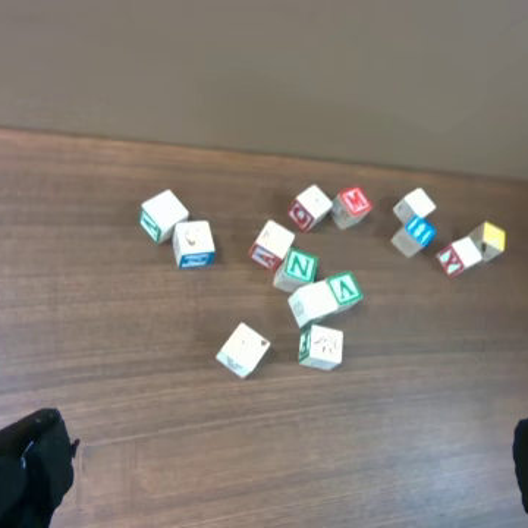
| the pale wooden cube at <242, 352> breadth | 3.1 cm |
| width of the blue-lettered cube at <192, 242> in scene | 3.4 cm |
